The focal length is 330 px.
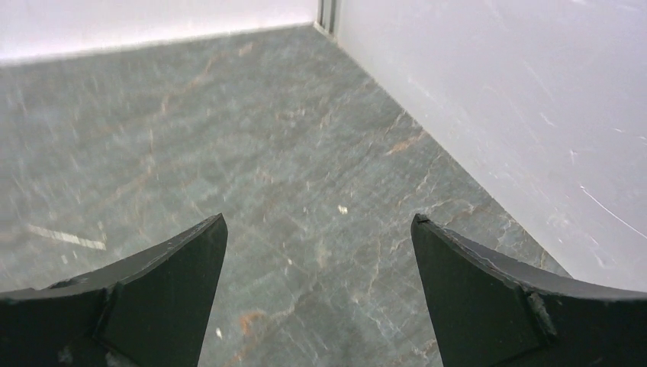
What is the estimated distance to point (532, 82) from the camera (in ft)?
1.00

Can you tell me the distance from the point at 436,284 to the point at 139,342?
9.5cm

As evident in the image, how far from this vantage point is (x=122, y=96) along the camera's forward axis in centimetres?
39.3

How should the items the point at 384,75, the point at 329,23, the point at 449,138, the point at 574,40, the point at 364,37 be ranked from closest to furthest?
the point at 574,40 → the point at 449,138 → the point at 384,75 → the point at 364,37 → the point at 329,23

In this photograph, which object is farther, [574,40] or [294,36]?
[294,36]

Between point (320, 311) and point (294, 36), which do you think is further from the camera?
point (294, 36)

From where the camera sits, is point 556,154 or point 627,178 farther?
point 556,154

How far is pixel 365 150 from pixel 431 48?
0.16 metres

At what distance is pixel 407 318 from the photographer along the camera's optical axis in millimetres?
244

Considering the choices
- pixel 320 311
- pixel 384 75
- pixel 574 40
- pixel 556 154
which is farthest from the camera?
pixel 384 75

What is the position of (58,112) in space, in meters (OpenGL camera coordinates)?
(-0.295, 0.081, -0.366)

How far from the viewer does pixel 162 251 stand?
0.327ft

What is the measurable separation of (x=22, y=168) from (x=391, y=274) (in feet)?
1.16

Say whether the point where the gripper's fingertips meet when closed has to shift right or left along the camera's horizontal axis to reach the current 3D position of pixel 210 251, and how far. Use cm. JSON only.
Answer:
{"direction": "left", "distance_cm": 4.1}

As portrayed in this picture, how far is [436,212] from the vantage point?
31.3 cm

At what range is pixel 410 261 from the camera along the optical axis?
27.5 centimetres

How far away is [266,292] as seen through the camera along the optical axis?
249mm

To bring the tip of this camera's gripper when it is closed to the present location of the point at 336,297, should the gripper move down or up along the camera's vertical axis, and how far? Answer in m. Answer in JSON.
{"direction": "down", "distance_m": 0.069}

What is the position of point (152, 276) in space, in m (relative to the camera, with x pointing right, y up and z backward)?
(-0.044, -0.024, -0.085)

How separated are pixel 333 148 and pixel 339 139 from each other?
0.02 m

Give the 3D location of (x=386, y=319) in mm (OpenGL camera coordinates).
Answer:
(47, -99, -242)

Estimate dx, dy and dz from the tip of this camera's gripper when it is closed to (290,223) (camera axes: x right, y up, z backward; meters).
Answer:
(-0.026, -0.018, -0.142)

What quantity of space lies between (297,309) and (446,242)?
162 millimetres

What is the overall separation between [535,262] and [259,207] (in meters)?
0.25

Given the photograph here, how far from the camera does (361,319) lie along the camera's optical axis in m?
0.24

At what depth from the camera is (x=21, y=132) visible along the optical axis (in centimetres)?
34.1

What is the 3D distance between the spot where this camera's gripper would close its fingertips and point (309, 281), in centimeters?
12.3
